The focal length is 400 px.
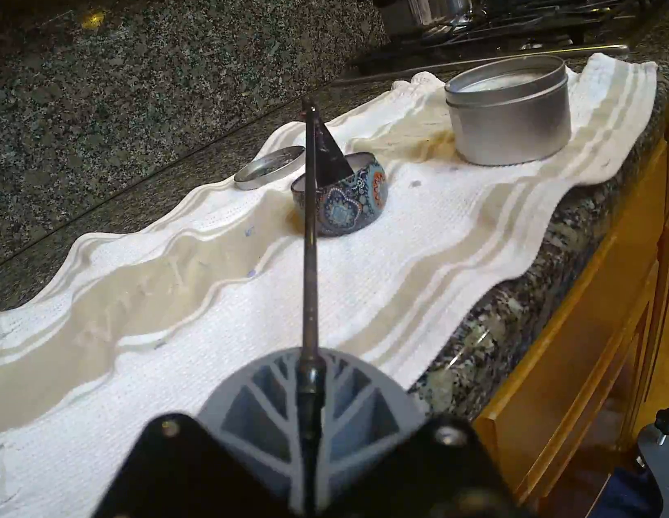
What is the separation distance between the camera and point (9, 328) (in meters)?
0.268

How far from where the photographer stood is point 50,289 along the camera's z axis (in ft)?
1.148

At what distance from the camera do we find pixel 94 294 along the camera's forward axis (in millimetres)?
267

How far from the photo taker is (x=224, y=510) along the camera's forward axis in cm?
6.0

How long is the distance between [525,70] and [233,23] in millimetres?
577

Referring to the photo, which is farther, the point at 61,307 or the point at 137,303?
the point at 61,307

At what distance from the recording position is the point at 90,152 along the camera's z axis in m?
0.570

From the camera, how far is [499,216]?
0.206m

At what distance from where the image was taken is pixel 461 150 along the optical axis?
0.925ft

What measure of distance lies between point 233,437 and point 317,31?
855 millimetres

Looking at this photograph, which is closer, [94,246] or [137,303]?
[137,303]

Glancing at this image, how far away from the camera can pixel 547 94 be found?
9.03 inches

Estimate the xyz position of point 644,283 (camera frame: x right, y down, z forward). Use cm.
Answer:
(37.1, 3.1, 44.6)

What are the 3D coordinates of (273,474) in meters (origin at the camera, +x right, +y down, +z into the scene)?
(-0.011, 0.040, 0.072)

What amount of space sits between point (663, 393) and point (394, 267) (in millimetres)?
1130

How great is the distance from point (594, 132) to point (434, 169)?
11.3cm

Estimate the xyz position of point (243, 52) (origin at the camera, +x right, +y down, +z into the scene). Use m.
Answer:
(-0.164, -0.378, 0.687)

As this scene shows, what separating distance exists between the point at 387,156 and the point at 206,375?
239 millimetres

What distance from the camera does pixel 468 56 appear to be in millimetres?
559

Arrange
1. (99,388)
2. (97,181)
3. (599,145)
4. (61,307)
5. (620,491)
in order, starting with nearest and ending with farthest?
1. (99,388)
2. (599,145)
3. (61,307)
4. (97,181)
5. (620,491)

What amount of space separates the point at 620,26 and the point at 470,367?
557 mm

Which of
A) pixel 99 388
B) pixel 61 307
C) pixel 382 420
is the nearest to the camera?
pixel 382 420

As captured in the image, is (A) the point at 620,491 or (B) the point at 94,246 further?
(A) the point at 620,491
